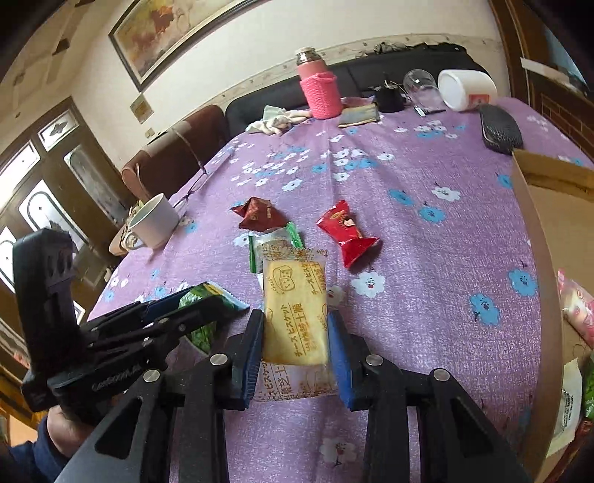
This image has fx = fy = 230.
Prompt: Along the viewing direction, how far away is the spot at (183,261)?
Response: 282 millimetres.

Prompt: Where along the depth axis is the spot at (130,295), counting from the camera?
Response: 289 millimetres.

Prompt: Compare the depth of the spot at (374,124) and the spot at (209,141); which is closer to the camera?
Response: The spot at (374,124).

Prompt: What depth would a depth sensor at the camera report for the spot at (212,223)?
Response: 318 millimetres.

